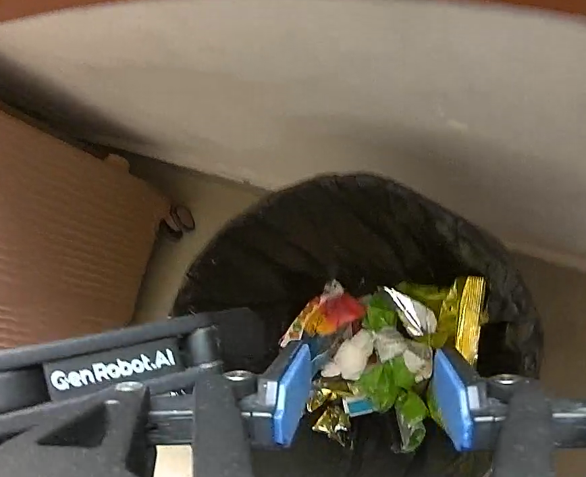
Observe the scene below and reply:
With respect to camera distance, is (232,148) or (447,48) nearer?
(447,48)

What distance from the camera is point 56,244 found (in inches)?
28.97

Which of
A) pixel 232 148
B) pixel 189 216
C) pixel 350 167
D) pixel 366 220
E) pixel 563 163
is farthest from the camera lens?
pixel 189 216

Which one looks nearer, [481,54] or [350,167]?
[481,54]

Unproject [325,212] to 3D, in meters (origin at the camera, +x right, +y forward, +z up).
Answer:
(0.026, 0.405, 0.021)

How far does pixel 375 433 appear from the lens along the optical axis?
1.492 ft

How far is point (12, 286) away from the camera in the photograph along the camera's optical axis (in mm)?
681

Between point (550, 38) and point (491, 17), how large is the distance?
0.088ft

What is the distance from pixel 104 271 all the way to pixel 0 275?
0.20 m

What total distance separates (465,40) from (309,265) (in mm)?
291

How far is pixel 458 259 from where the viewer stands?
35.6cm

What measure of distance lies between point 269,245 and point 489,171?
19.5 cm

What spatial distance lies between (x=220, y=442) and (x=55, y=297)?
0.78 meters

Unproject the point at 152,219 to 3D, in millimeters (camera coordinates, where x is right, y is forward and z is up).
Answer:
(-256, 893, 34)

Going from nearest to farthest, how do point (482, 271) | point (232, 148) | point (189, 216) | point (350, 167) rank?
point (482, 271)
point (350, 167)
point (232, 148)
point (189, 216)

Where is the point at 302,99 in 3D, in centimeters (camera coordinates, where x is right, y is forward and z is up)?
(0.6, 37.5, 10.6)

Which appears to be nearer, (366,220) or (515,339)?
(515,339)

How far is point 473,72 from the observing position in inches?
9.30

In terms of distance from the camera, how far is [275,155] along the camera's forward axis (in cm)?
59.4

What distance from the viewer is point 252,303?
0.47 meters

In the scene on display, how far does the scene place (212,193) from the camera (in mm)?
947

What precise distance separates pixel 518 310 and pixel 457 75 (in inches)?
5.94

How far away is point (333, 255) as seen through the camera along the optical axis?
1.491 ft
